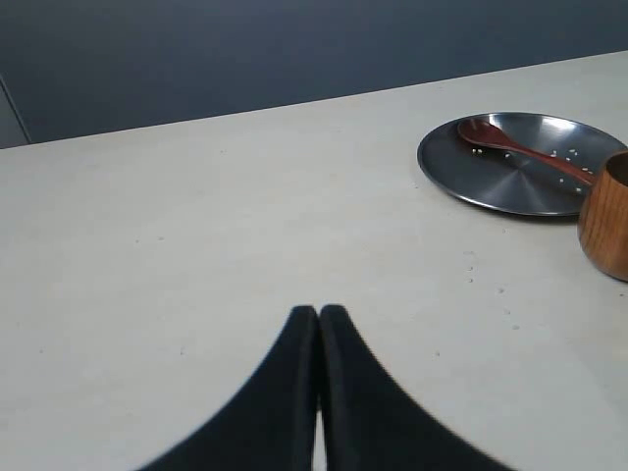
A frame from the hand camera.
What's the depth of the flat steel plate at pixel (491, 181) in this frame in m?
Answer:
0.476 m
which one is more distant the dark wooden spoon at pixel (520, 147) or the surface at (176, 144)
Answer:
the surface at (176, 144)
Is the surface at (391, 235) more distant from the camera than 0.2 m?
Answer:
yep
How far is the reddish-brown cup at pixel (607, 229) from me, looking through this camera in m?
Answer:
0.331 m
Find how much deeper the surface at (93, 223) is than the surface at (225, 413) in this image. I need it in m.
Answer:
0.399 m
